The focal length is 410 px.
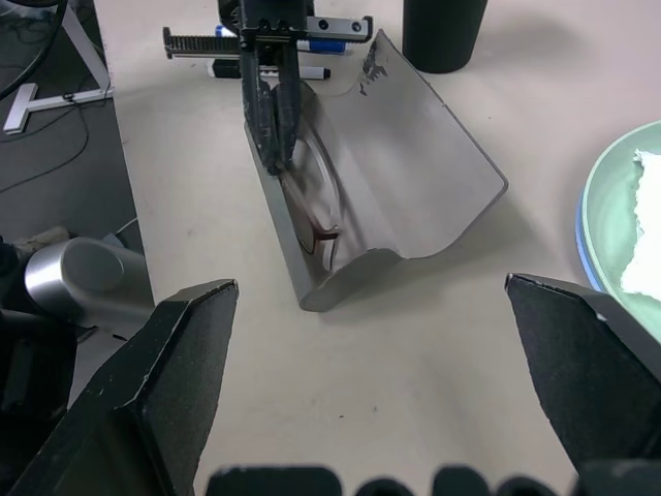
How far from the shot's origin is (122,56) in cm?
38.7

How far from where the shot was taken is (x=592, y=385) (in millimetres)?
71

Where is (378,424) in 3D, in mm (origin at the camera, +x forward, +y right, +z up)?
(198, 26, -85)

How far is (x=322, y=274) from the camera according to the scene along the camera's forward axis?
0.740 ft

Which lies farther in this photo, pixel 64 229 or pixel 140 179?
pixel 64 229

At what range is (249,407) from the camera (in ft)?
0.68

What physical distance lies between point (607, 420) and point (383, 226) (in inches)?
7.46

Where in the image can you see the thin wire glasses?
(318, 212)

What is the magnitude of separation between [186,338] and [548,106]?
324 millimetres

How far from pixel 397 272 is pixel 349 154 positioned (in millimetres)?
96

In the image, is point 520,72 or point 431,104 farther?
point 520,72

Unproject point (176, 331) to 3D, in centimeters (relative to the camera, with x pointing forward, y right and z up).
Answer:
(7.1, -2.6, -1.4)

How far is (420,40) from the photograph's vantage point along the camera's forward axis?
31.4 centimetres

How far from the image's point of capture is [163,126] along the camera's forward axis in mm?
328

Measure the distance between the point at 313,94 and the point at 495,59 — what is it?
159 mm

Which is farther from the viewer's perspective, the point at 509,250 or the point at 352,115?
the point at 352,115

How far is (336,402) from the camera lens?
8.07 inches

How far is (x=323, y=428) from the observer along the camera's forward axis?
0.20 meters
